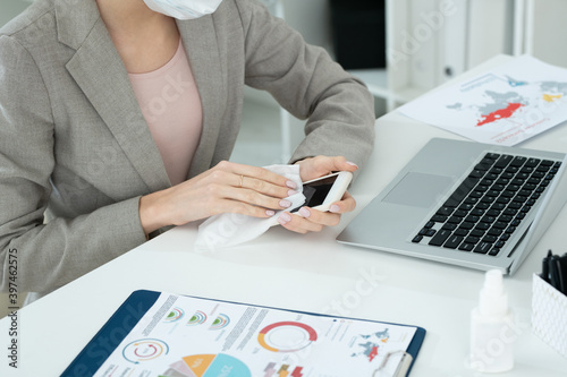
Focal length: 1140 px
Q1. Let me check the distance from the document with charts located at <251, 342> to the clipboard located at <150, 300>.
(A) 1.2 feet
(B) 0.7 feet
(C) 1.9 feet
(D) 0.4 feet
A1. D

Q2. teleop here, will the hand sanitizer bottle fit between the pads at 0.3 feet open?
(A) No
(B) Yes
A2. B

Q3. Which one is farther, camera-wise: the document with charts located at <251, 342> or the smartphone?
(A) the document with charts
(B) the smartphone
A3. B

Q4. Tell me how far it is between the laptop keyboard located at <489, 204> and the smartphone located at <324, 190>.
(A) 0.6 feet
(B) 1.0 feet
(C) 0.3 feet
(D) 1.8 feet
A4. A

